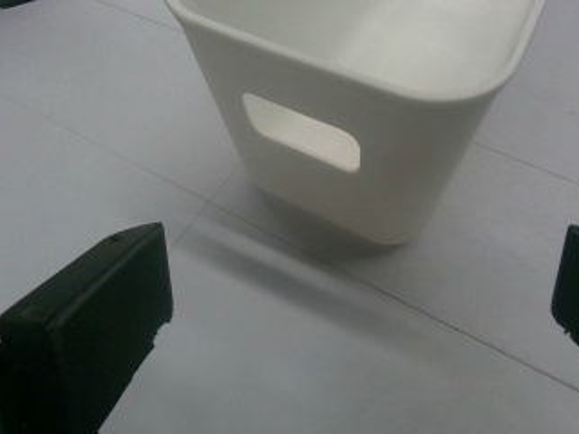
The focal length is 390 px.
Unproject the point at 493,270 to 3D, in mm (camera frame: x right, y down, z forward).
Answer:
(88, 23, 162)

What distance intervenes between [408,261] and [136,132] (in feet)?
0.51

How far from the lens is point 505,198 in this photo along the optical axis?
0.582 ft

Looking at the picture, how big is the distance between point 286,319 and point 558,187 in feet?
0.47

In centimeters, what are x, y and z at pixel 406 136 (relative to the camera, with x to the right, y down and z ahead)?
(2.9, -2.0, 9.5)

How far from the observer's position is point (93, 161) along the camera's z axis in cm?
21.0

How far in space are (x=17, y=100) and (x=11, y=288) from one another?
118 mm

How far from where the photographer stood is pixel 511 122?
0.649ft

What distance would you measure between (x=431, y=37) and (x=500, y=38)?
4.1 centimetres

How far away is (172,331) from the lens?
164 millimetres

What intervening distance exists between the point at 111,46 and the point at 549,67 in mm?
264

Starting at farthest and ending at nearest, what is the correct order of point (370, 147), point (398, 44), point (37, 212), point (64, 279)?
1. point (398, 44)
2. point (37, 212)
3. point (370, 147)
4. point (64, 279)

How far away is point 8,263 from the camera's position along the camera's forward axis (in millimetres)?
186

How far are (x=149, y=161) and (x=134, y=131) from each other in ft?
0.08

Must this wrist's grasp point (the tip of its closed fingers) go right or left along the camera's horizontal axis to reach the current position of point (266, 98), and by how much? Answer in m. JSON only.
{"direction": "left", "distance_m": 0.025}

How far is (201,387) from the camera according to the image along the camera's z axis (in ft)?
0.50

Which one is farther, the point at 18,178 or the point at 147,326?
the point at 18,178

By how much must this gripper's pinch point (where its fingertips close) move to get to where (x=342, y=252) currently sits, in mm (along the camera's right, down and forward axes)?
(5, 9, 61)

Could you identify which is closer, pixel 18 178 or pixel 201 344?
pixel 201 344

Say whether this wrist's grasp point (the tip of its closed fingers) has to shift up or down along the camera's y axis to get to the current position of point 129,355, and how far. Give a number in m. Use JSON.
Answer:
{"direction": "down", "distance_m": 0.020}

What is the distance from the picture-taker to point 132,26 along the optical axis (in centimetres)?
26.1

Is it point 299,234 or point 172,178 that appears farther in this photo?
point 172,178

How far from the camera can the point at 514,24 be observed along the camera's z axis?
0.23 m

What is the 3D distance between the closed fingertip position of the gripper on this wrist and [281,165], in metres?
0.05

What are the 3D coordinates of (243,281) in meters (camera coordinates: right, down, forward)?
(-0.019, 0.028, 0.171)

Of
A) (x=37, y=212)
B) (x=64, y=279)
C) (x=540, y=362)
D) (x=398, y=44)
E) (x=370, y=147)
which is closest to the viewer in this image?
(x=64, y=279)

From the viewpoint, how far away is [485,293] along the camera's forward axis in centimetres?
15.8
